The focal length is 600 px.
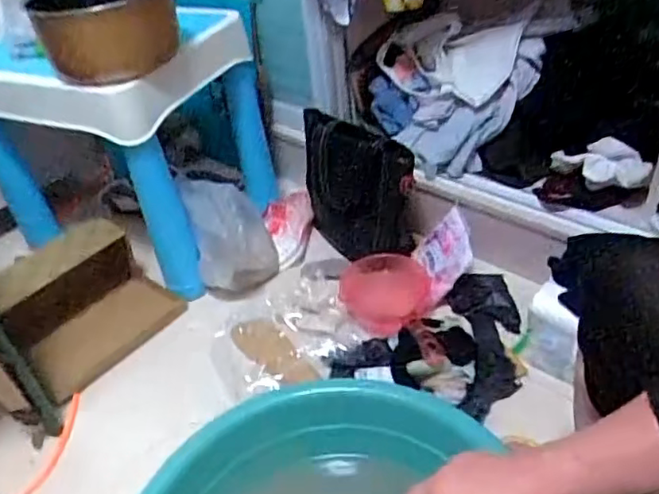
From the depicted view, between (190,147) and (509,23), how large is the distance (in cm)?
76.5

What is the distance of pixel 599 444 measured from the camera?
43.6 cm

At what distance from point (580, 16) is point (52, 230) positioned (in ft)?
3.900

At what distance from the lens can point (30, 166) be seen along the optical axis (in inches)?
49.04

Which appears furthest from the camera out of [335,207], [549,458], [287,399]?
[335,207]

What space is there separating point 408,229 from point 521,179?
0.273 meters

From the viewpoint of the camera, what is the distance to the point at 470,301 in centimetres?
106.8

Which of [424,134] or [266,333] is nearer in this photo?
[266,333]

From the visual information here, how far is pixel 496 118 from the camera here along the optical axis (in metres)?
1.106

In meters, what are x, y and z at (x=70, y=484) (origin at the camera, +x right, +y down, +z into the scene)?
(-0.367, 0.337, 0.850)

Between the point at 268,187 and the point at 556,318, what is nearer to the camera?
the point at 556,318

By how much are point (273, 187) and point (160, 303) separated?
1.810 feet

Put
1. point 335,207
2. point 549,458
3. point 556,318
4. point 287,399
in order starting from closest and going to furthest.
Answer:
point 549,458, point 287,399, point 556,318, point 335,207

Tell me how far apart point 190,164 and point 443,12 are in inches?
27.16

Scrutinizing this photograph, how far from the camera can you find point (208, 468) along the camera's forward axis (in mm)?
711

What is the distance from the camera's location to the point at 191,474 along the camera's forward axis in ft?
2.281

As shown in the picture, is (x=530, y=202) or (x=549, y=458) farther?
(x=530, y=202)

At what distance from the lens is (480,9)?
4.231 feet

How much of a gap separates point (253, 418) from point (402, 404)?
0.186 m

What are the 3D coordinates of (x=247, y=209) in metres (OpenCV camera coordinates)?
(-0.157, -0.073, 1.154)

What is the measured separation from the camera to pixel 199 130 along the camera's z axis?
4.618 ft

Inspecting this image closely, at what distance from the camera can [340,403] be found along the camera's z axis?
742 mm

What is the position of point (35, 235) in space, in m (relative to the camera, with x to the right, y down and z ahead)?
(-0.666, -0.026, 1.360)
